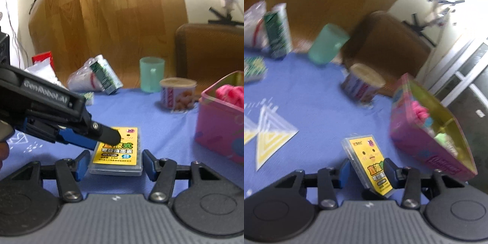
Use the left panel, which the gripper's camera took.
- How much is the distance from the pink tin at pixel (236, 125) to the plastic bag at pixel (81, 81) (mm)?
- About 496 mm.
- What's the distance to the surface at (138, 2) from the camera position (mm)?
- 397 mm, roughly.
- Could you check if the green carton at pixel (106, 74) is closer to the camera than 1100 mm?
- yes
